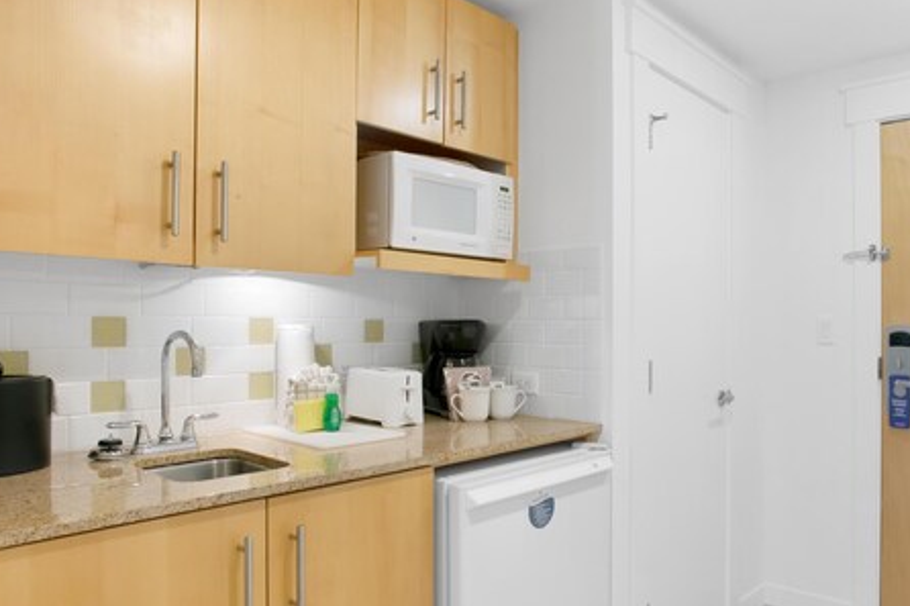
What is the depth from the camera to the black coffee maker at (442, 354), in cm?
240.0
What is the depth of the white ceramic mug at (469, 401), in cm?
222.1
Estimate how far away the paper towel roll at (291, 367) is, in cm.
206.4
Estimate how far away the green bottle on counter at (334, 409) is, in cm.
197.4
